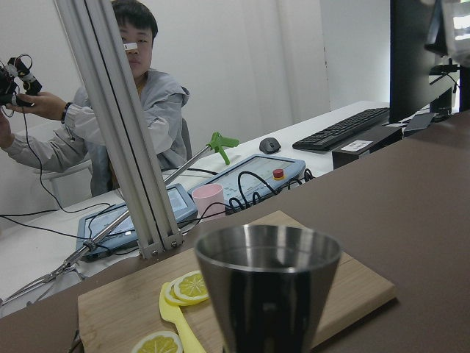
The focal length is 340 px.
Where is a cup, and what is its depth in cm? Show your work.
Location: (268, 275)
Edges: (208, 289), (329, 289)
Span in pixels = 329 - 208 = 121 px
Physical span ≈ 4.6 cm
Depth = focal length * physical span / span in pixels = 340 * 4.6 / 121 = 12.9 cm
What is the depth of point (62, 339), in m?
0.420
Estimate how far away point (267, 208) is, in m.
0.617
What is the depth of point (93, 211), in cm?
104.5
